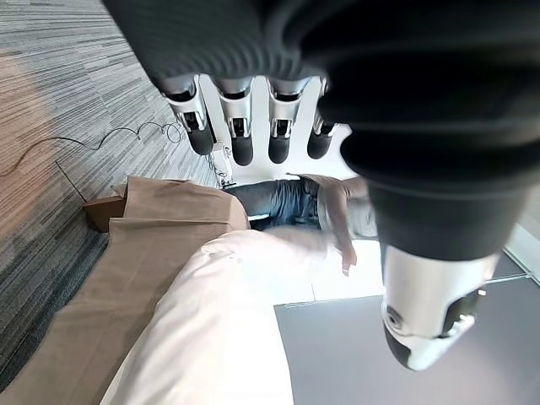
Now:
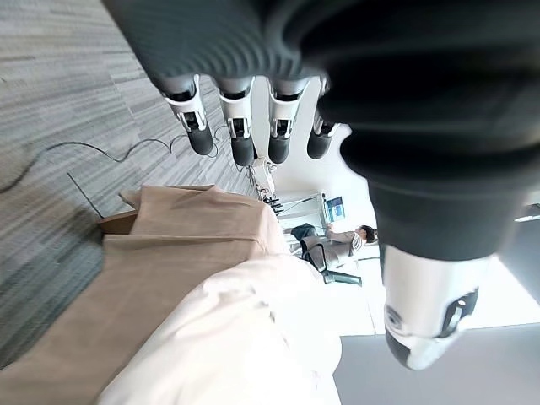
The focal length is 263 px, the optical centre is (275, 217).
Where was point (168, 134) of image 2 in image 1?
[135, 121]
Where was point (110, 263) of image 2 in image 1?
[116, 239]
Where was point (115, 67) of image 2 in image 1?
[87, 57]
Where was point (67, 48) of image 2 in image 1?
[47, 41]
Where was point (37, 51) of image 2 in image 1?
[23, 46]
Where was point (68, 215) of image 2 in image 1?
[59, 199]
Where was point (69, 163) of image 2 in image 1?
[55, 152]
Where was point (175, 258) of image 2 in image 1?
[171, 234]
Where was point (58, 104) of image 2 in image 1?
[43, 96]
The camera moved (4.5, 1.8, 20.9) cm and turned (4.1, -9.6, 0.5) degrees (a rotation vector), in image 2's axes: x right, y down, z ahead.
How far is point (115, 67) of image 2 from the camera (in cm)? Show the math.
Same point in image 1: (87, 57)
Lens distortion: small
Corrected for the turn = (87, 57) rotated by (-4.1, 9.6, -0.5) degrees = (151, 96)
Disparity in x = 151 - 115 = 36 px
Pixels from centre = 151 - 275 = -124 px
Depth = (focal length * move right - pixels from centre * move ahead) / disparity = (263 * 4.5 - (-124) * 20.9) / 36 = (1183.5 - (-2591.6)) / 36 = 3775.1 / 36 = 104.9 cm
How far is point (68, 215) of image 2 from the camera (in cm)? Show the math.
Same point in image 1: (59, 199)
Lens distortion: small
Corrected for the turn = (59, 199) rotated by (-4.1, 9.6, -0.5) degrees = (125, 220)
Disparity in x = 125 - 68 = 57 px
Pixels from centre = 125 - 275 = -150 px
Depth = (focal length * move right - pixels from centre * move ahead) / disparity = (263 * 4.5 - (-150) * 20.9) / 57 = (1183.5 - (-3135)) / 57 = 4318.5 / 57 = 75.8 cm
